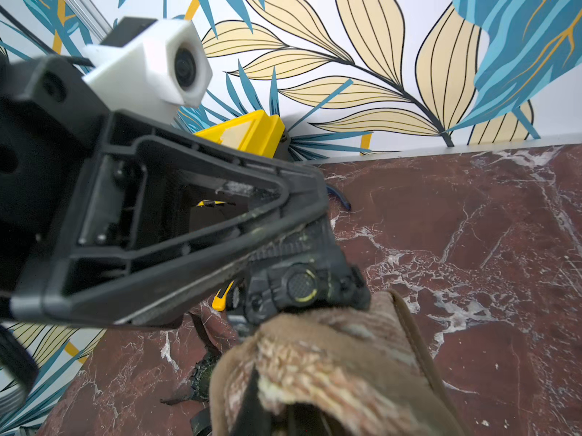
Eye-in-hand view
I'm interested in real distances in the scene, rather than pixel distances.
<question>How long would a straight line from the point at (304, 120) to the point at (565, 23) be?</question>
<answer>384mm.</answer>
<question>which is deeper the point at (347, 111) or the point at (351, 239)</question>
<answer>The point at (347, 111).</answer>
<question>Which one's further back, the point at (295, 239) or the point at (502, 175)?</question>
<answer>The point at (502, 175).</answer>
